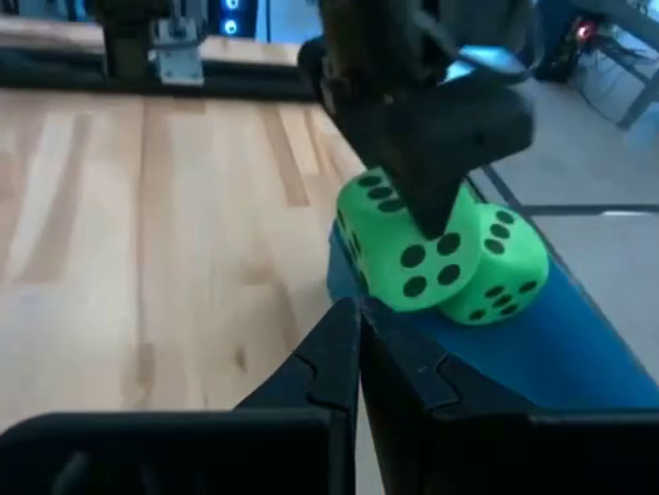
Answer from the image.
[INFO] axial distance tip to the teal dice at (466, 263): 183 mm.
[INFO] L/R of the teal dice at (466, 263) w.r.t. gripper: Right.
